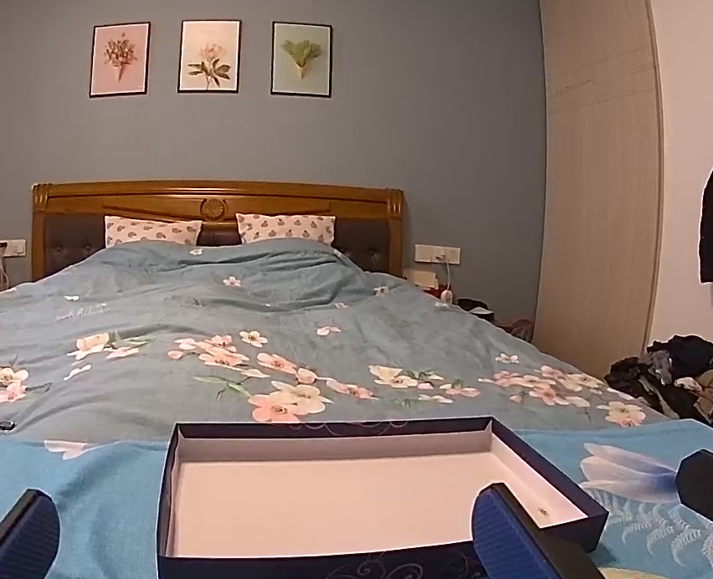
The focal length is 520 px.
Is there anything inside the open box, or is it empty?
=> It looks empty apart from a tiny speck near one corner.
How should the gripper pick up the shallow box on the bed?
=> Pinch one thin side wall gently and keep it level.
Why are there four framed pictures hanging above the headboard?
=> There are actually only three framed pictures above the headboard.
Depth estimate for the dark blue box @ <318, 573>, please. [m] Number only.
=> 0.25
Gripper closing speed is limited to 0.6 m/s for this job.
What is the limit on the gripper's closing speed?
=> 0.6 m/s
